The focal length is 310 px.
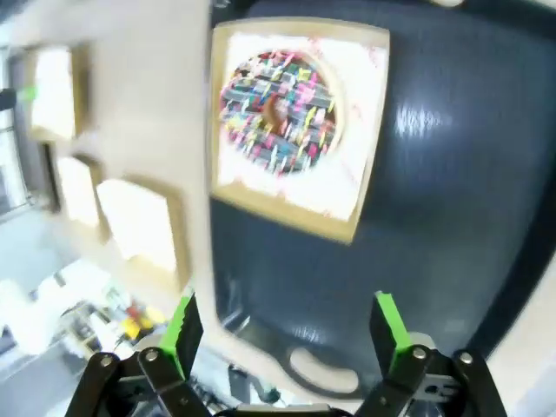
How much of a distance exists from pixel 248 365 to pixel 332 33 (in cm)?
44.0

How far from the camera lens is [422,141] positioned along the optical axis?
200 mm

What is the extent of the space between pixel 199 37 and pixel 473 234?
290 mm

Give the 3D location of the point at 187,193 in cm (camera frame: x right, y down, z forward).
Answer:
(-10.5, -2.6, 35.2)

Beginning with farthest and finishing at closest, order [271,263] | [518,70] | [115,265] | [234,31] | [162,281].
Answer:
[115,265] → [162,281] → [271,263] → [234,31] → [518,70]

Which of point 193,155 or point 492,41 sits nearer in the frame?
point 492,41

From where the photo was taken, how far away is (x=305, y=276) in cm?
30.2

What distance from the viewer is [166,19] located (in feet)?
0.874

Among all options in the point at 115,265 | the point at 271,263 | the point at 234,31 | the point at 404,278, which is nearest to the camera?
the point at 234,31

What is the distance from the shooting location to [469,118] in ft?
0.581

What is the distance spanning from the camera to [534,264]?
16.8cm

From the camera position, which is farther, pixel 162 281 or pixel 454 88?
pixel 162 281

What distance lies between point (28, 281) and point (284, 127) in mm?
4754

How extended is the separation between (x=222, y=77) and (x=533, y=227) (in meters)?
0.257

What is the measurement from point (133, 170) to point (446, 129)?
0.371 meters

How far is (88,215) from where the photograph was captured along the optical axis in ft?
1.633

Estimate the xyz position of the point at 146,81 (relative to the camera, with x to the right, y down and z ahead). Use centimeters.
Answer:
(-15.0, -15.3, 31.4)

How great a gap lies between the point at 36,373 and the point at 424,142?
413.9cm

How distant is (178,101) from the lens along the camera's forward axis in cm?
30.2

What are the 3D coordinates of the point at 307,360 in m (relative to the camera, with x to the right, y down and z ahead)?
(0.035, 0.170, 0.345)

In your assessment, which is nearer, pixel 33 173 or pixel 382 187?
pixel 382 187

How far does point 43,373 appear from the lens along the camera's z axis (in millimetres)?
2540

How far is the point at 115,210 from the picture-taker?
1.319 ft
